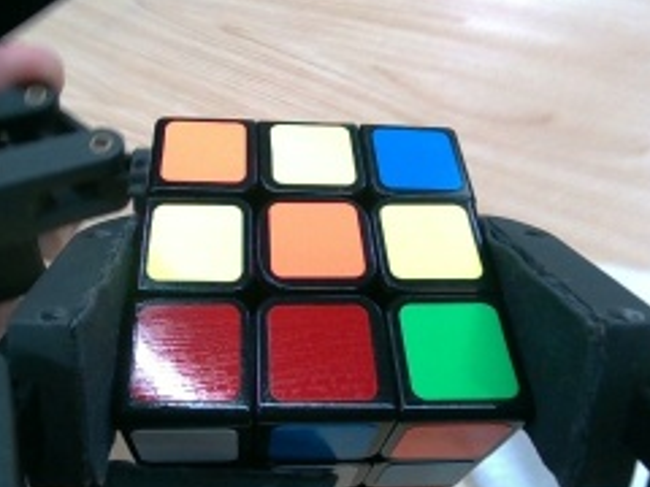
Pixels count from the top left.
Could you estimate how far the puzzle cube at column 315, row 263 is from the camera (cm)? ~8.8 cm
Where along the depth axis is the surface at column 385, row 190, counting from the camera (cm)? ~9.8 cm
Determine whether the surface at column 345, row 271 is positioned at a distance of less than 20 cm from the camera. yep
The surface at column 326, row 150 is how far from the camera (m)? ~0.100 m
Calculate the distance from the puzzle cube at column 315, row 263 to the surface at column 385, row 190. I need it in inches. ~0.8 in
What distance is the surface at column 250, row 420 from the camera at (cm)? ~7.6 cm
